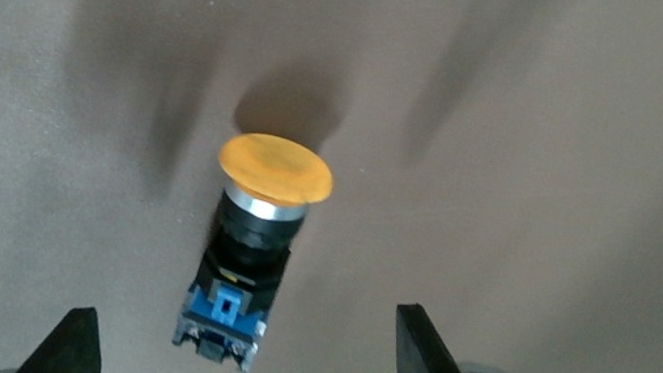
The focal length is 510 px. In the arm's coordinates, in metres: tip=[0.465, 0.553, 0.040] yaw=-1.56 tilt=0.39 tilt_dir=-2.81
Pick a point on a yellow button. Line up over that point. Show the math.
Yellow button: at (276, 170)
Going straight down, the gripper lands at: (247, 303)
Error right in the image ≈ 0.012 m
Error up in the image ≈ 0.042 m
Image right, in the arm's axes = (cos(yaw), sin(yaw)) = (cos(-1.56), sin(-1.56)) = (0.011, -1.000)
Image up, in the arm's axes = (-sin(yaw), cos(yaw)) = (1.000, 0.011)
Move = error right × image right + error up × image up = 0.012 × (0.011, -1.000) + 0.042 × (1.000, 0.011) = (0.042, -0.012) m
Target = tip + move = (0.465, 0.553) + (0.042, -0.012) = (0.507, 0.541) m
Distance to move = √(0.042² + (-0.012)²) = 0.044 m
Lined up before the move (within 0.02 m)? 0.044 ≥ 0.02, so no
